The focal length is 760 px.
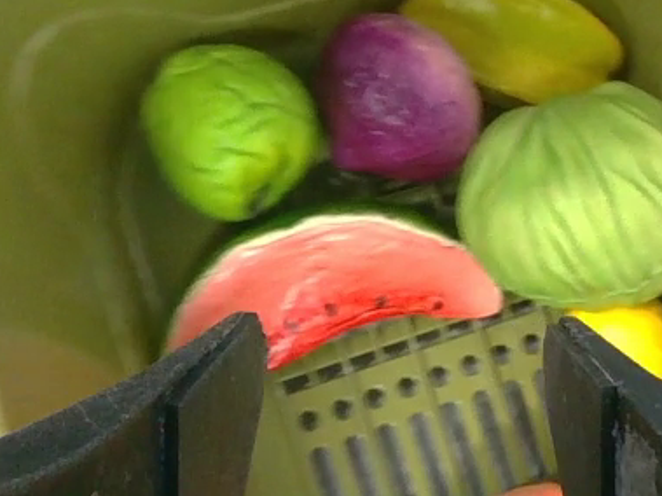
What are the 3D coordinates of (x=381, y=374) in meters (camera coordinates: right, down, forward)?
(0.025, 0.059, 0.354)

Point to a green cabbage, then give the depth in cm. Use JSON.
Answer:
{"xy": [580, 192], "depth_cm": 25.9}

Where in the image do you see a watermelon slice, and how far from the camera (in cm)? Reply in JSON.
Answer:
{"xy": [332, 280], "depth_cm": 32.0}

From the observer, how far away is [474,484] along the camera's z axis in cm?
35.1

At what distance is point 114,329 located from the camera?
0.311 meters

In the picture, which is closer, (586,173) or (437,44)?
(586,173)

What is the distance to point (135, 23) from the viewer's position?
28.4 centimetres

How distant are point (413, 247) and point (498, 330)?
0.237 ft

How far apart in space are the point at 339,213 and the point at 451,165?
4.9cm

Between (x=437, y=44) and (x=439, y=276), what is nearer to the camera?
(x=437, y=44)

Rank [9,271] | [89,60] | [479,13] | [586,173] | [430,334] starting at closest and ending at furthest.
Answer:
[9,271]
[586,173]
[89,60]
[479,13]
[430,334]

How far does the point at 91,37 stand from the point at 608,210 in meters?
0.190

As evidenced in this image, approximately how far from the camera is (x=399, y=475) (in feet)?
1.159

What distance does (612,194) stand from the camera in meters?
0.256

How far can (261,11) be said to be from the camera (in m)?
0.317

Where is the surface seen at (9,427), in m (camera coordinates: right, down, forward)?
(-0.082, 0.046, 0.209)

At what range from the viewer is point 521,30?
30.8 centimetres

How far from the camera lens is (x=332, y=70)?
29.9 centimetres

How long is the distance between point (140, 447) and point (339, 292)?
23.3cm
